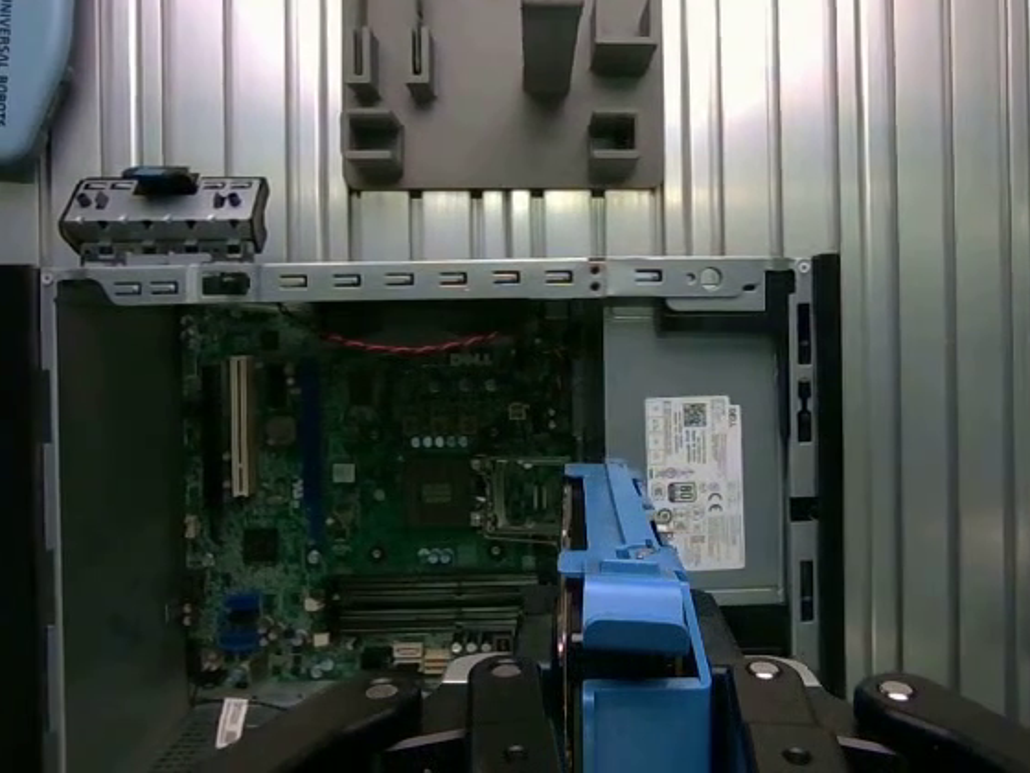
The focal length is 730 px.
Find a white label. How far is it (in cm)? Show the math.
Location: (692, 431)
Endpoints: (692, 399), (698, 570)
Size in pixels = sqrt((698 - 692)**2 + (570 - 399)**2) = 171 px
Real size ~ 7.6 cm
Depth = focal length * real size / size in pixels = 730 * 7.6 / 171 = 32.4 cm
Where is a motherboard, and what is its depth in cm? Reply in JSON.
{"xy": [377, 451], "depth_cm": 45.6}
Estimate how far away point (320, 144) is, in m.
0.469
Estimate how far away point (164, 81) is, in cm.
46.5
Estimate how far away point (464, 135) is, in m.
0.467
